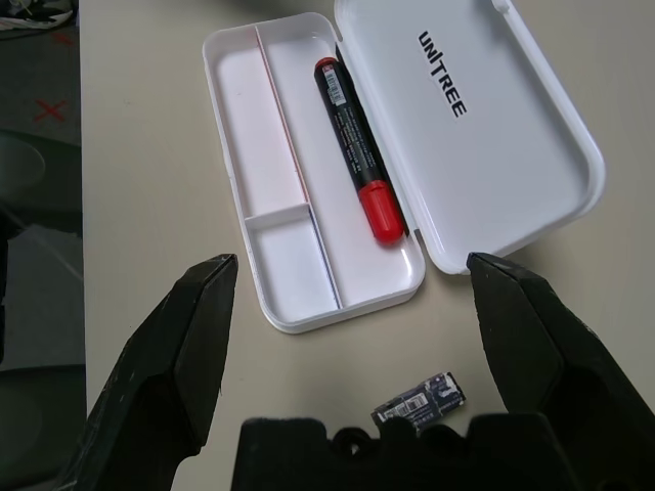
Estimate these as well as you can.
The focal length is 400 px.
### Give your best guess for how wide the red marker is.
About 1.7 centimeters.

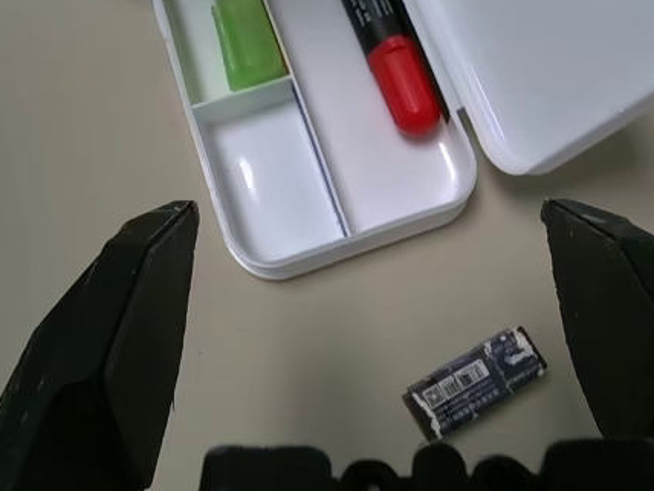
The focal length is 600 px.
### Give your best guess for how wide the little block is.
About 1.7 centimeters.

